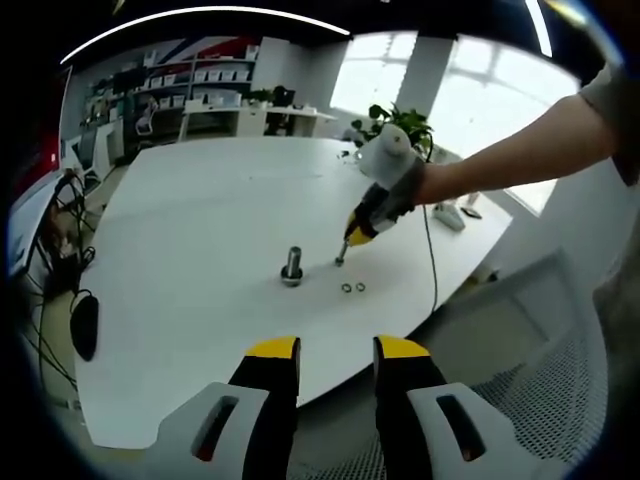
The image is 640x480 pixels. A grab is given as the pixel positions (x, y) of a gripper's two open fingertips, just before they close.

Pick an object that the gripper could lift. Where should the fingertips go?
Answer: [[276, 262], [309, 267]]

